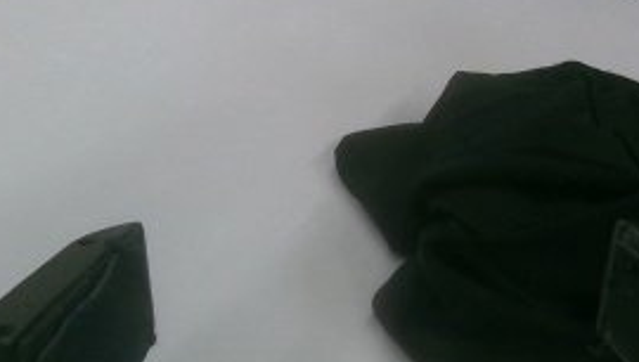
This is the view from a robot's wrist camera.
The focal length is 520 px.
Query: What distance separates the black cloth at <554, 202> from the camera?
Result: Looks like 178 mm.
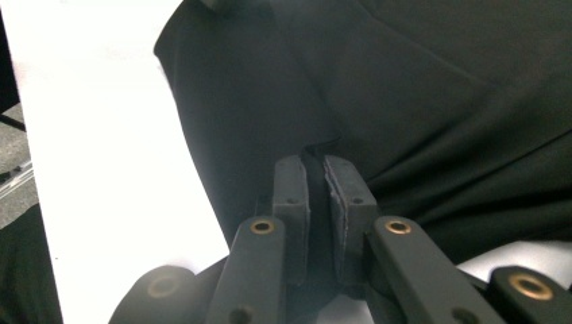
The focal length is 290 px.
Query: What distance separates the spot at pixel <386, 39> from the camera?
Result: Looks like 171 mm.
